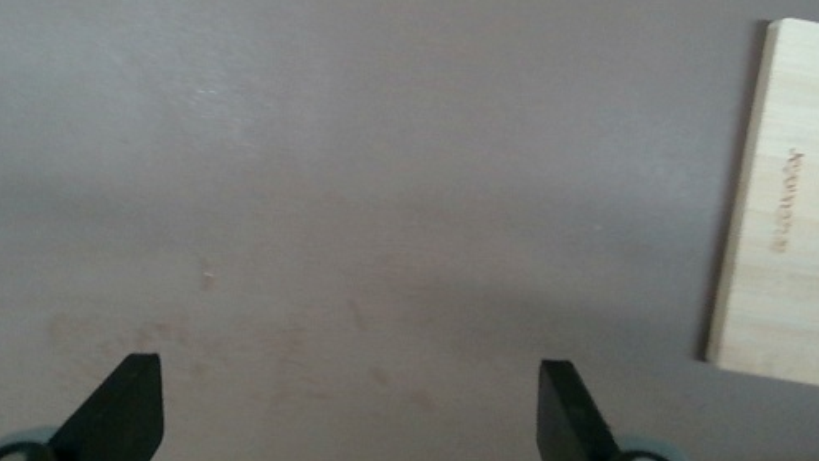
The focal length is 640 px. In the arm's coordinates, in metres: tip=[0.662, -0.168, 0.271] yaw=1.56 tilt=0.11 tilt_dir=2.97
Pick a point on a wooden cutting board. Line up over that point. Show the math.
Wooden cutting board: at (813, 309)
Going straight down, the gripper lands at: (370, 251)
Offset right in the image ≈ 0.301 m
Offset up in the image ≈ -0.045 m
Image right, in the arm's axes = (cos(yaw), sin(yaw)) = (cos(1.56), sin(1.56)) = (0.011, 1.000)
Image up, in the arm's axes = (-sin(yaw), cos(yaw)) = (-1.000, 0.011)
Move = offset right × image right + offset up × image up = 0.301 × (0.011, 1.000) + (-0.045) × (-1.000, 0.011) = (0.048, 0.301) m
Goal = tip + move = (0.662, -0.168) + (0.048, 0.301) = (0.710, 0.133) m
Distance to move = √(0.048² + 0.301²) = 0.305 m
Already lined up (within 0.02 m)? 0.305 ≥ 0.02, so no
